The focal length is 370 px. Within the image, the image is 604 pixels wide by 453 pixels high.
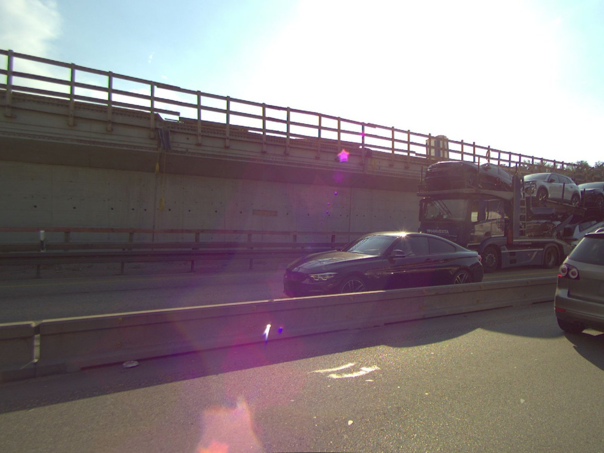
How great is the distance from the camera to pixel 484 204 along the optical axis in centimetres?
1232

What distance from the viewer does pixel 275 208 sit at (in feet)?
57.6

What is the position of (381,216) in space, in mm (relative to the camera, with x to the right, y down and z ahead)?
(4479, -529, 20613)

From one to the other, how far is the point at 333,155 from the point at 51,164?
442 inches

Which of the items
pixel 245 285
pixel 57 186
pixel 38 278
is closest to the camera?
pixel 245 285

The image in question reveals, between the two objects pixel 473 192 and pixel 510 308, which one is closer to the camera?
pixel 510 308

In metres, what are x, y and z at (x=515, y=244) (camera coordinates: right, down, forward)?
(8.39, 0.66, 14.28)

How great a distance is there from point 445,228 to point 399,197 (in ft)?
27.8

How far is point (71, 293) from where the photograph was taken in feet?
25.6

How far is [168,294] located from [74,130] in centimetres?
842

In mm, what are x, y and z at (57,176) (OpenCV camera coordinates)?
(-8668, -1714, 13615)

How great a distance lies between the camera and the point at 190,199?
15.8 meters

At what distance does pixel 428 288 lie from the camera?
625cm

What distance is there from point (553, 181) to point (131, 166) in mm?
17388

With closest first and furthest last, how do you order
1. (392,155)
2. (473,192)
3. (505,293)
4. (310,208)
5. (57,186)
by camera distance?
(505,293) < (473,192) < (57,186) < (310,208) < (392,155)

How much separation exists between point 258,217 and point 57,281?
902 cm

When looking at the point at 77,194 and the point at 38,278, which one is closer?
the point at 38,278

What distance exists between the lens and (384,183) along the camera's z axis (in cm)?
2030

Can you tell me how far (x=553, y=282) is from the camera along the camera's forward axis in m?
4.67

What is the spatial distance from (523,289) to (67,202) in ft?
47.9

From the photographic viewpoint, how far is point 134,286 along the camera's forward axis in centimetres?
870

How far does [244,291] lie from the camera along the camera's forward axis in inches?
325

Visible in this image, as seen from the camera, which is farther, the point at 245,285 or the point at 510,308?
the point at 245,285
